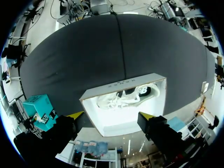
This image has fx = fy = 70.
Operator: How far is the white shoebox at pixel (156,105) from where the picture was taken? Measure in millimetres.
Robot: 384
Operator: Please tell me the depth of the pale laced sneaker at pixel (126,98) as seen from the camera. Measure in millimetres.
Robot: 282
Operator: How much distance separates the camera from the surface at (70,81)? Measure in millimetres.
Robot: 360
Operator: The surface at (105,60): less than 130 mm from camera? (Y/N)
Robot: N
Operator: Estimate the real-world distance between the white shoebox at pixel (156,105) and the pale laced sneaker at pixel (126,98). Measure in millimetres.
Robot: 246
